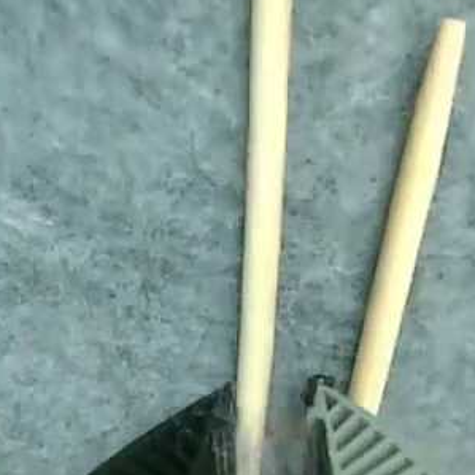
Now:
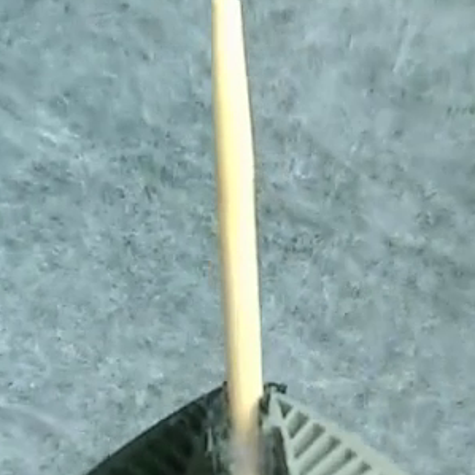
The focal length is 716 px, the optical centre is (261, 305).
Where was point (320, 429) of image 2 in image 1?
on the gripper
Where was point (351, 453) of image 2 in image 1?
on the gripper
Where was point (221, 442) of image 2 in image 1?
moved
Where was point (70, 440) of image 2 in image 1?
out of view
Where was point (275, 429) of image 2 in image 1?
on the gripper
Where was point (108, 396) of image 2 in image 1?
out of view
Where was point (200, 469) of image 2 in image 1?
on the gripper
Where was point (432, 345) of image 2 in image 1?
out of view
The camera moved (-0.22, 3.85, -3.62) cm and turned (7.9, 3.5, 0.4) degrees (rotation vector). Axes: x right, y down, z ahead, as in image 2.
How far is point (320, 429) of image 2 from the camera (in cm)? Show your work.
In image 1: it moves with the camera, so can't triangulate
Depth ≈ 11.5 cm
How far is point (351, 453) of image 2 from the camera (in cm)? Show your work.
In image 1: it moves with the camera, so can't triangulate
Depth ≈ 10.9 cm
